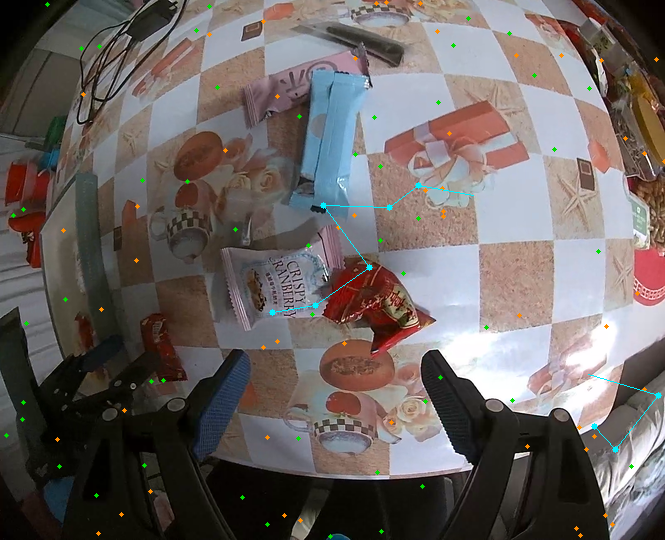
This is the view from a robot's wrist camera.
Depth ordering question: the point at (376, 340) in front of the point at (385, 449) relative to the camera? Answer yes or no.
yes
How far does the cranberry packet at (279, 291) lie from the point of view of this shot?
157 mm
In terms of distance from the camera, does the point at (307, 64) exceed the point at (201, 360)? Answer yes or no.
no
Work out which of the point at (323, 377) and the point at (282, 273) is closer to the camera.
the point at (282, 273)
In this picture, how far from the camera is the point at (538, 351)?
152 mm
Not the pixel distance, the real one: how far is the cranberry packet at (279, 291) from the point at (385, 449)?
164 mm
